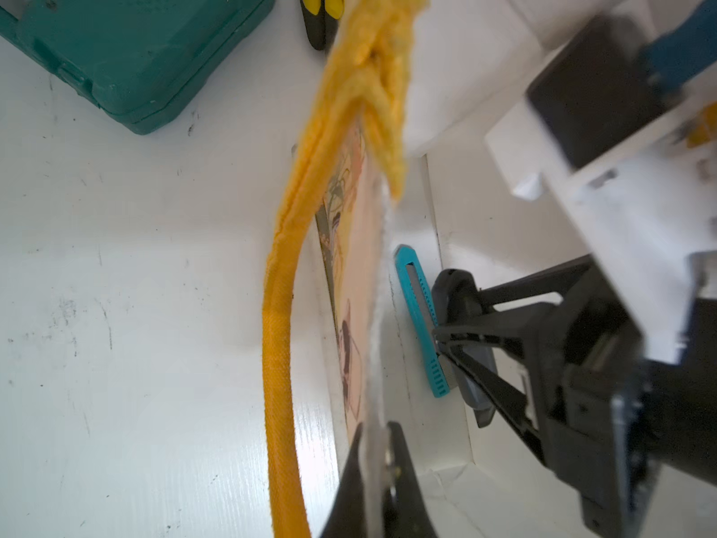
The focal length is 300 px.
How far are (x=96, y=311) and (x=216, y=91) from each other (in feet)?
0.63

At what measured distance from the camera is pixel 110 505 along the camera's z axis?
0.779 ft

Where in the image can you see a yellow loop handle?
[280, 326]

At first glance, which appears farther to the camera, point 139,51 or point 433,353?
point 433,353

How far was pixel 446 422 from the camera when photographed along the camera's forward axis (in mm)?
294

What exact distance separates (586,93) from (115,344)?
31.3 centimetres

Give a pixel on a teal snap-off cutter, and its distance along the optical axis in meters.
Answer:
(421, 315), 0.286 meters

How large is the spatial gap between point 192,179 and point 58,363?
0.524ft

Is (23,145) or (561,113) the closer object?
(561,113)

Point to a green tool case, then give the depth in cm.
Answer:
(127,56), 20.9 cm

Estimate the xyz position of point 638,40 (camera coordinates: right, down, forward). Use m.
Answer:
(0.063, -0.048, 0.063)

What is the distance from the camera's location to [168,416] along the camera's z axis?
0.818 feet

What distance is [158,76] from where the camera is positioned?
8.62 inches

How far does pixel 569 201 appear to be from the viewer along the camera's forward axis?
8.2cm

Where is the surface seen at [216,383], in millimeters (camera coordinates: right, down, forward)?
(-116, 89, 258)

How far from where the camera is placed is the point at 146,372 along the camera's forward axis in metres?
0.25

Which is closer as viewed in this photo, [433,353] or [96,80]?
[96,80]

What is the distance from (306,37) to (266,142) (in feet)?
0.35

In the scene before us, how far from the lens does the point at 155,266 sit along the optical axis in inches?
9.98

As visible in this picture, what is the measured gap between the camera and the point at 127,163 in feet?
0.83
